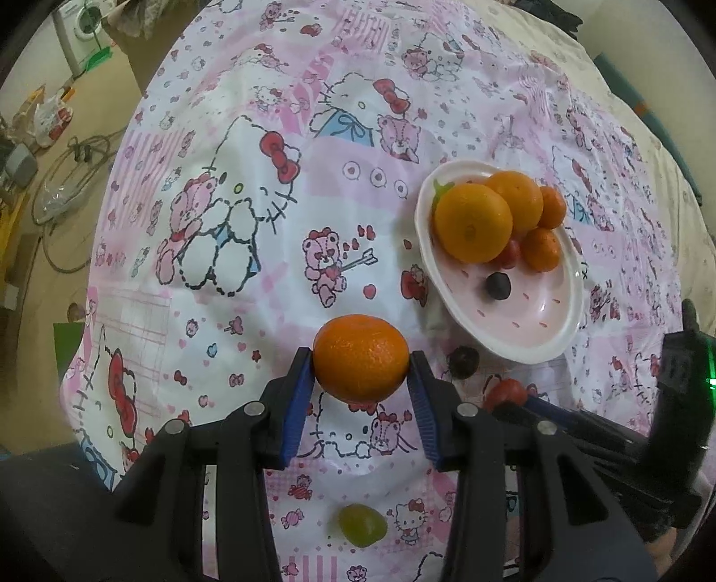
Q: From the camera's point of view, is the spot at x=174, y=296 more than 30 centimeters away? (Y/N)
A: N
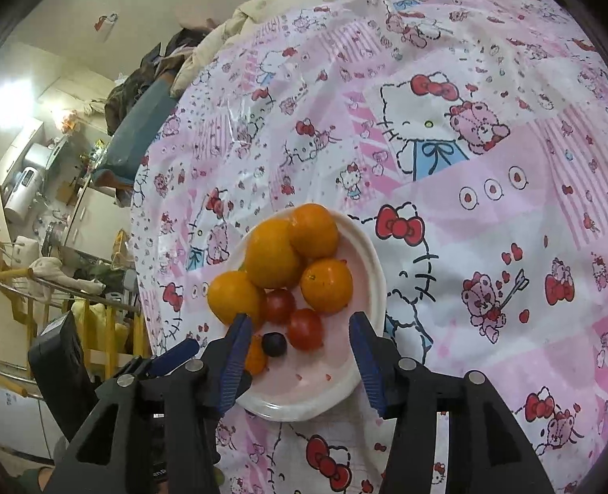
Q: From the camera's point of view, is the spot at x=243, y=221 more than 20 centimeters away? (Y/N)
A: Y
